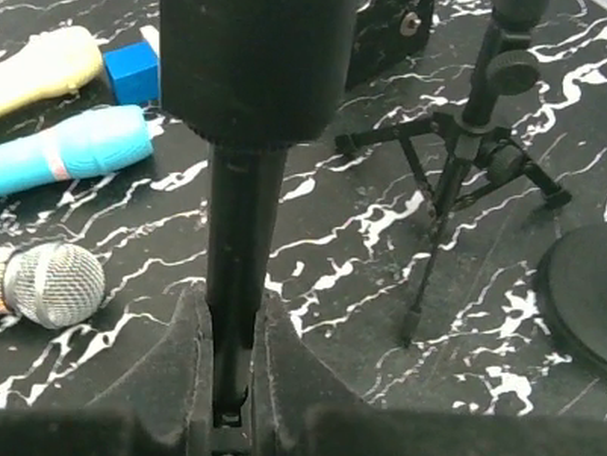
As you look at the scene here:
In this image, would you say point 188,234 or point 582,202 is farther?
point 582,202

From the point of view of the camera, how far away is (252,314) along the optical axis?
12.0 cm

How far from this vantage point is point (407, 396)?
0.342 meters

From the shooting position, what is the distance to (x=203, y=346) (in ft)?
0.341

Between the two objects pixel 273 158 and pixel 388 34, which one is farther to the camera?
pixel 388 34

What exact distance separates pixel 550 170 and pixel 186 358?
399mm

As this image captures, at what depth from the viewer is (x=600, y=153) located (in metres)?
0.451

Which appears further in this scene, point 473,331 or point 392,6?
point 392,6

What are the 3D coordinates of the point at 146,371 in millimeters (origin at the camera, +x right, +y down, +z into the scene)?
(-25, 23, 92)

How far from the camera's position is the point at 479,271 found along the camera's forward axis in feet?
1.279

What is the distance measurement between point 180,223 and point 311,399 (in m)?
0.331

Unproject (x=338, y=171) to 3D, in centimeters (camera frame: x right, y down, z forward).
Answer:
(2.4, -4.0, 43.2)

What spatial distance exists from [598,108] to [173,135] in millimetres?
327

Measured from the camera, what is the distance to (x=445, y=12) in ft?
1.768

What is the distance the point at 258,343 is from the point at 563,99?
1.463 ft

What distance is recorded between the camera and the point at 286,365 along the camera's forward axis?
0.096 meters

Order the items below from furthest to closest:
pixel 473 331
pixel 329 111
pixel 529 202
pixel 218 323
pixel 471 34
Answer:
pixel 471 34 > pixel 529 202 > pixel 473 331 > pixel 218 323 > pixel 329 111

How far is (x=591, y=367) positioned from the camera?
0.354 meters

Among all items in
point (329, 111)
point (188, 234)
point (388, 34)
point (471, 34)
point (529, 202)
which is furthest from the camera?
point (471, 34)

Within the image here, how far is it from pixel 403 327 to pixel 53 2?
43.5 cm

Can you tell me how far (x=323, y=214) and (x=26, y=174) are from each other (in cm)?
20.5

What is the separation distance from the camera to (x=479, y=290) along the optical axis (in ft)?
1.255

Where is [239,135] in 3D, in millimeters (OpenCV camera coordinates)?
(-9, -13, 82)
